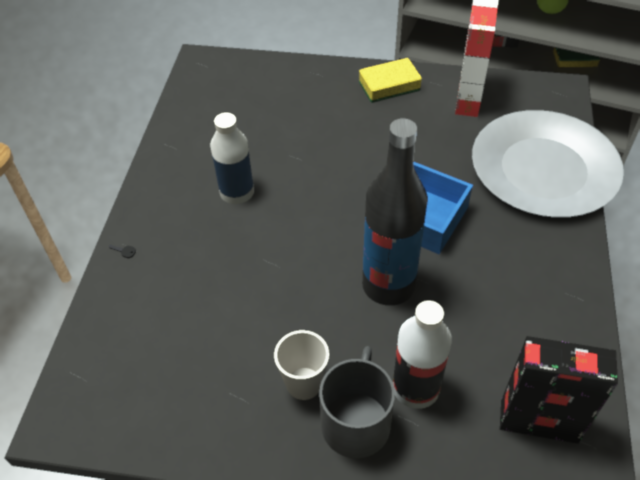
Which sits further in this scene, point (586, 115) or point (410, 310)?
point (586, 115)

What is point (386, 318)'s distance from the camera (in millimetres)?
998

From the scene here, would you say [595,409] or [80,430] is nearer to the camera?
[595,409]

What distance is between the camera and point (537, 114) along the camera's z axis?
3.996 feet

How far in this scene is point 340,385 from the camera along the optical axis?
0.897 m

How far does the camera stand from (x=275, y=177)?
3.828 feet

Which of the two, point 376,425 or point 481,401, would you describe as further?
point 481,401

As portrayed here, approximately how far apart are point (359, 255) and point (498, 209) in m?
0.233

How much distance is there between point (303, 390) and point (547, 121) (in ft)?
2.103

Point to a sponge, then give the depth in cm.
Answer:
(390, 80), 126.3 cm

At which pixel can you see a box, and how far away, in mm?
(557, 389), 790 mm

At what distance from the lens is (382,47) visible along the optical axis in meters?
2.457

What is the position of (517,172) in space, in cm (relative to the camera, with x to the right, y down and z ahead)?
(31.6, -10.8, 115.7)

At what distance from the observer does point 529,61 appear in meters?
1.940

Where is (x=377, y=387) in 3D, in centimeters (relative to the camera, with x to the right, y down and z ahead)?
(7.1, 18.1, 88.9)

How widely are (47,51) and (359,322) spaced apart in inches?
76.44

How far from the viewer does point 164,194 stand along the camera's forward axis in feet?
3.770

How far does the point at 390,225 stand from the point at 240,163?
0.298 m

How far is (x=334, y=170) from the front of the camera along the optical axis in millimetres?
1174
